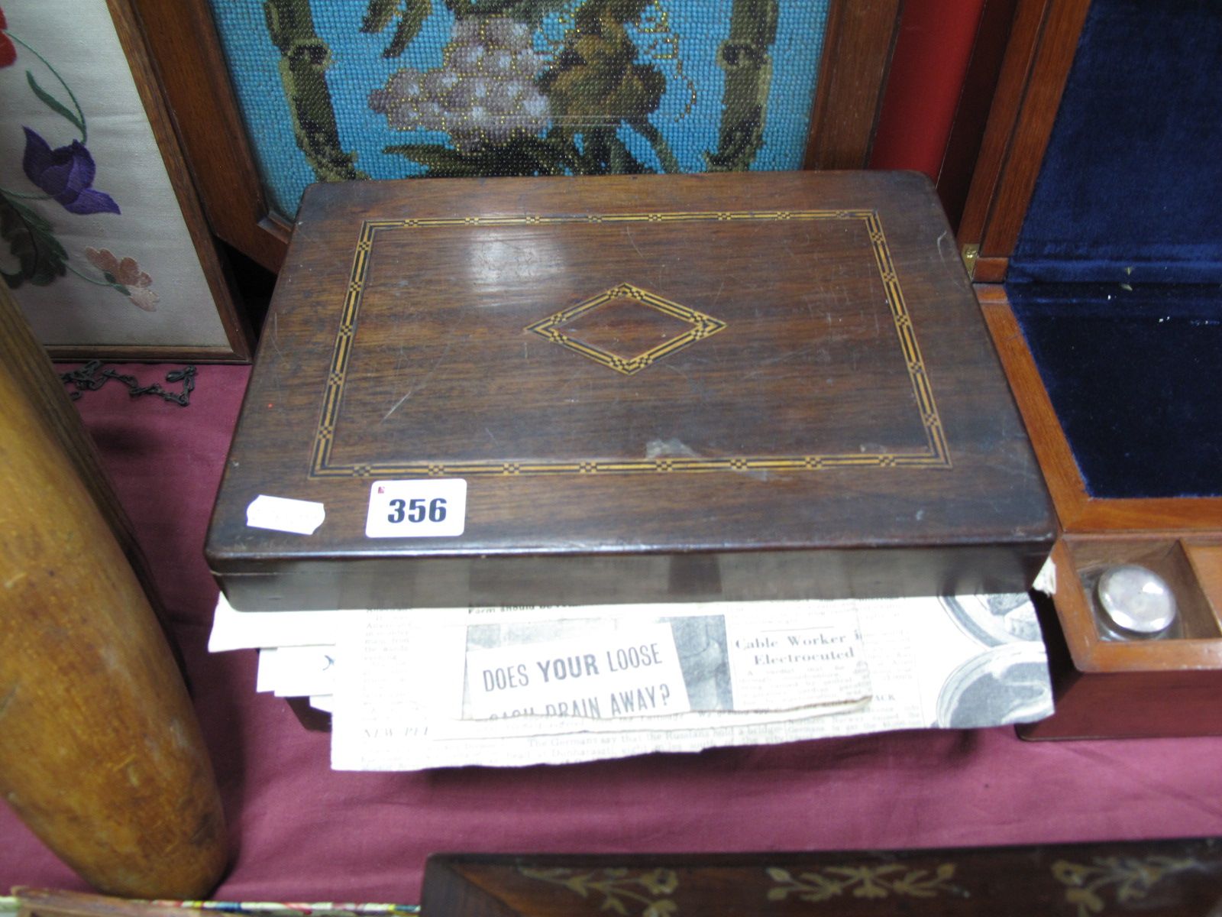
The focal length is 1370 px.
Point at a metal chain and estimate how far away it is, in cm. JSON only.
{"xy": [104, 376], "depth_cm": 75.4}
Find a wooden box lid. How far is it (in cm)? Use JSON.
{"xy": [629, 399], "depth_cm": 55.0}
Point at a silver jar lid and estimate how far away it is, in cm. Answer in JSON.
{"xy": [1136, 599], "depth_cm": 56.3}
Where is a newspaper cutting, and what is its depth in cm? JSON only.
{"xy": [674, 678], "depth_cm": 53.2}
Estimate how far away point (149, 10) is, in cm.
61.3
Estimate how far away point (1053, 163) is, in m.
0.656
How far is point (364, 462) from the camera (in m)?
0.529
